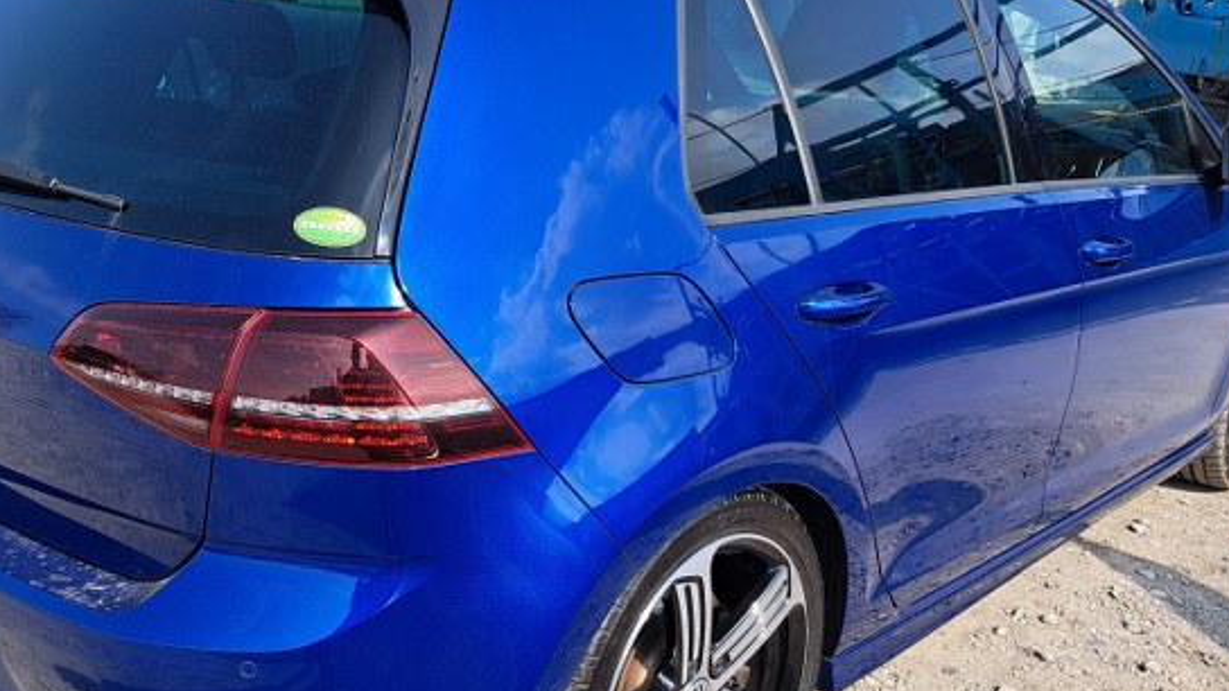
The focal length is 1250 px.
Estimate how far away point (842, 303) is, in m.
1.850
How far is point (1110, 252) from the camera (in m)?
2.568
